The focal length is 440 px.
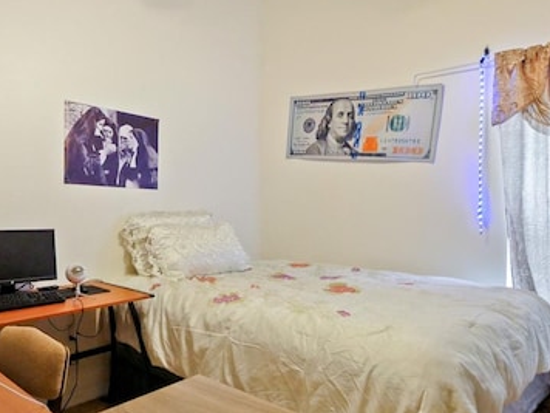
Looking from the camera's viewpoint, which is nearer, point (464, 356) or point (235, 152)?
point (464, 356)

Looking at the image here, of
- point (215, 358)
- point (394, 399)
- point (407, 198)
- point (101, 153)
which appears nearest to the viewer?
point (394, 399)

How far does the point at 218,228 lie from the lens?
9.57 ft

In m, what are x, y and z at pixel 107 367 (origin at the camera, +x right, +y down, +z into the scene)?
(-1.05, 1.00, 2.60)

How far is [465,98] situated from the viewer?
9.52ft

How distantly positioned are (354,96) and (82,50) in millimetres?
1869

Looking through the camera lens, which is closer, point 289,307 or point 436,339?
point 436,339

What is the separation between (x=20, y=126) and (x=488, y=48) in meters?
2.68

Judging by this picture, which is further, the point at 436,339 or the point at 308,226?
the point at 308,226

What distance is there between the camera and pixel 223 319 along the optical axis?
6.33 ft

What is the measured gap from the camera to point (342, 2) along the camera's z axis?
11.1ft

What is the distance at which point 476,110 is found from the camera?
286 cm

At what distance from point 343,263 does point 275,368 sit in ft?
5.64

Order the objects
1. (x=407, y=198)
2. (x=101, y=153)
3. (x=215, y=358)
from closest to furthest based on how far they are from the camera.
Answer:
(x=215, y=358) → (x=101, y=153) → (x=407, y=198)

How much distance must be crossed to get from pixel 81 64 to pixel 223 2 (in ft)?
4.52

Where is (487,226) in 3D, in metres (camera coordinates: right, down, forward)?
(1.23, 0.13, 2.80)

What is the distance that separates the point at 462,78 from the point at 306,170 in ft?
3.94

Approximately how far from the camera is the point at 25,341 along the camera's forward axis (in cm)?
141

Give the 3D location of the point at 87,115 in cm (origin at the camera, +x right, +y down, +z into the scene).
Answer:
(-110, -53, 249)

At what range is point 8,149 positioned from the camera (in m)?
2.13

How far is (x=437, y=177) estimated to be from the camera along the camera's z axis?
9.81ft

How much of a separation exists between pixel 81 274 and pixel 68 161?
667mm

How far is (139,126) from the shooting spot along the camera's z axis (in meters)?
2.77
